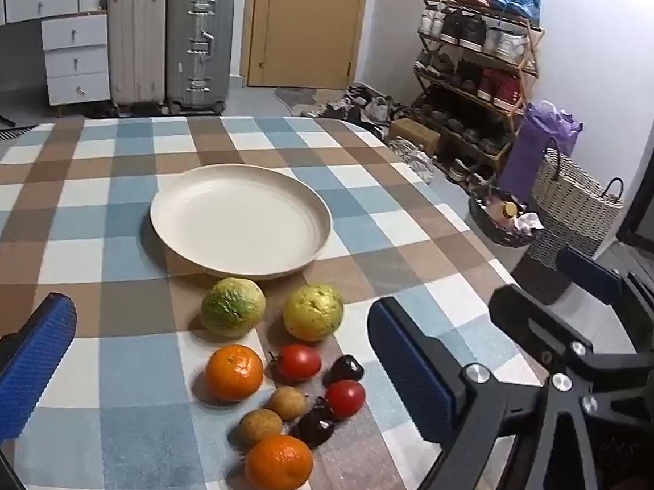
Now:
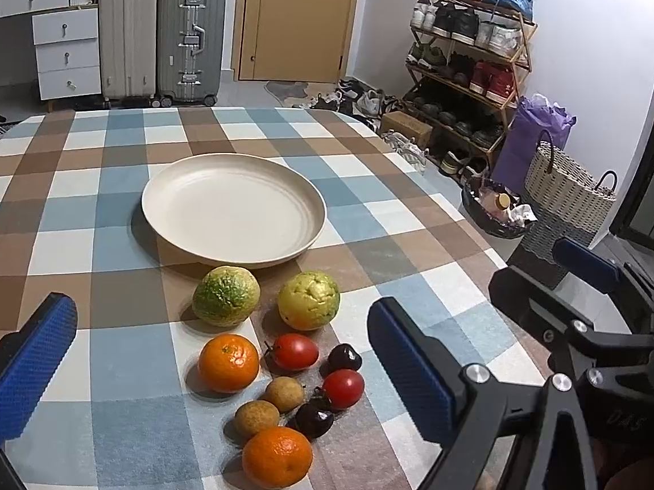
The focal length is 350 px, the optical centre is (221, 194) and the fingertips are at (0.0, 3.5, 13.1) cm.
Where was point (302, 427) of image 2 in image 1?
[303, 435]
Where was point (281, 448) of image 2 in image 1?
[283, 455]
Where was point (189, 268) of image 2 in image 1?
[196, 278]
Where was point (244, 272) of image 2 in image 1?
[251, 284]
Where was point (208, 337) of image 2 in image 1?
[215, 348]
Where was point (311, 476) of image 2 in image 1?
[312, 482]
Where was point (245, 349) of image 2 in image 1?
[250, 359]
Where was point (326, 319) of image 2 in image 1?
[330, 330]
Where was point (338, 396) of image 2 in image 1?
[340, 406]
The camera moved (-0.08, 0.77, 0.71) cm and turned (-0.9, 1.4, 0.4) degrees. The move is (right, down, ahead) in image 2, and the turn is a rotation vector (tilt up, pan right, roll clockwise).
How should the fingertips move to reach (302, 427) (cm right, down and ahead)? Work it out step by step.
Same point in image 1: (303, 435)
Lens distortion: too large to triangulate
Depth ~ 21.1 cm
Right of the camera ~ 6.0 cm
Down from the camera ~ 17.2 cm
From the fingertips = (right, down, depth) - fingertips = (6.0, 17.2, 21.1) - (0.0, 3.5, 13.1) = (6.0, 13.7, 8.0) cm
Would the fingertips close on that exact spot? no
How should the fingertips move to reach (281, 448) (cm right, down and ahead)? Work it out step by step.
Same point in image 1: (283, 455)
Lens distortion: too large to triangulate
Depth ~ 17.4 cm
Right of the camera ~ 3.8 cm
Down from the camera ~ 15.9 cm
From the fingertips = (right, down, depth) - fingertips = (3.8, 15.9, 17.4) - (0.0, 3.5, 13.1) = (3.8, 12.4, 4.3) cm
Would the fingertips close on that exact spot? no
